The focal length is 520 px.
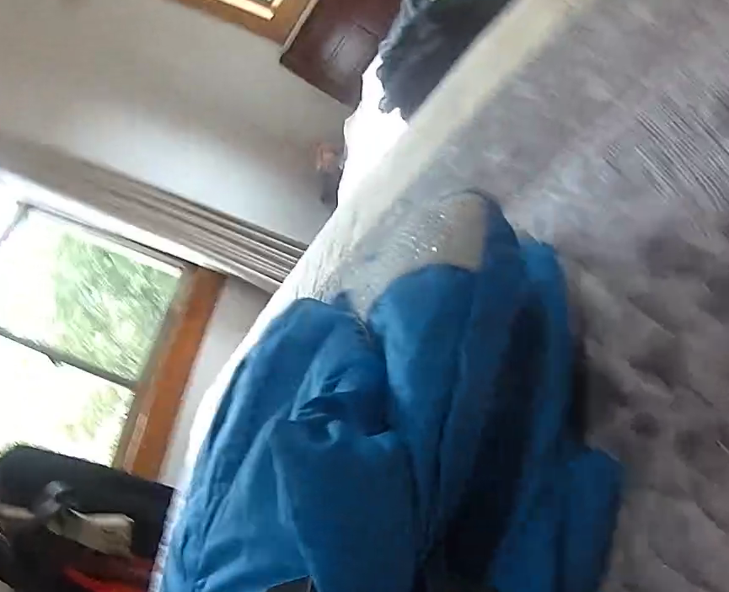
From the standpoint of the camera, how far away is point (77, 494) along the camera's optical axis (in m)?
1.287

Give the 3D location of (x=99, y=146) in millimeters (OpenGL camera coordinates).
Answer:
(-1351, 844, -2384)

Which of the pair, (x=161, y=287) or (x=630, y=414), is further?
(x=161, y=287)

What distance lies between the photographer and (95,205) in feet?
6.818

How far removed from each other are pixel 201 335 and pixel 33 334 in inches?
29.59

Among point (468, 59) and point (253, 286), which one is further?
point (253, 286)

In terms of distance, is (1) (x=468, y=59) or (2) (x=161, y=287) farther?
(2) (x=161, y=287)

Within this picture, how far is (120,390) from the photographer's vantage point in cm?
196.3

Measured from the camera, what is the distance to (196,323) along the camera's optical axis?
2.179 meters

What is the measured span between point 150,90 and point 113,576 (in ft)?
8.676

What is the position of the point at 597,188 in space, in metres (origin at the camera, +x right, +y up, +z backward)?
(0.108, 0.055, -0.225)

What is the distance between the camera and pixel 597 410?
0.564 feet

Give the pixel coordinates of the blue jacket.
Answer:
[404,424]

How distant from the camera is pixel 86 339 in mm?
1998

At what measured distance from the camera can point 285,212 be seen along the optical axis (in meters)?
2.778

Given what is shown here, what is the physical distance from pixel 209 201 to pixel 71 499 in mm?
1692

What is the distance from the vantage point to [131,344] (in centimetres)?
210.1

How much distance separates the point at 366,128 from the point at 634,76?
2.127 metres
